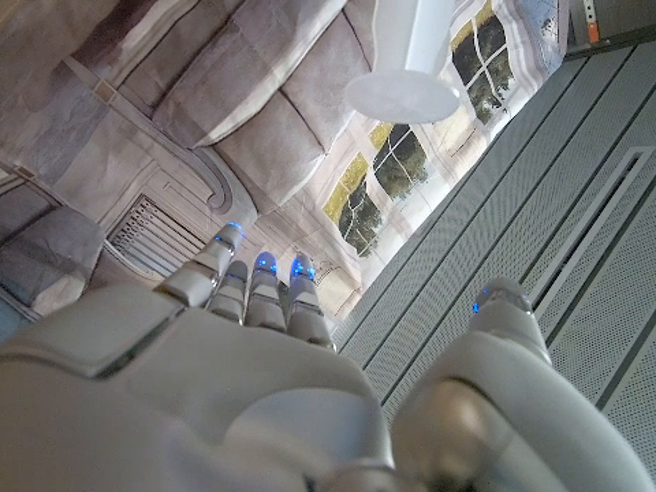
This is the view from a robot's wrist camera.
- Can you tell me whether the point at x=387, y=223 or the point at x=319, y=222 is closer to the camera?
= point at x=319, y=222
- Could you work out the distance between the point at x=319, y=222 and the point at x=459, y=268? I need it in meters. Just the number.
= 1.177
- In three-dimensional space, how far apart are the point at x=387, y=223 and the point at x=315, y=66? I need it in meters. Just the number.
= 0.407
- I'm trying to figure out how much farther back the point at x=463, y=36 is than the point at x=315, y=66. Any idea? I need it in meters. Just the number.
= 0.247
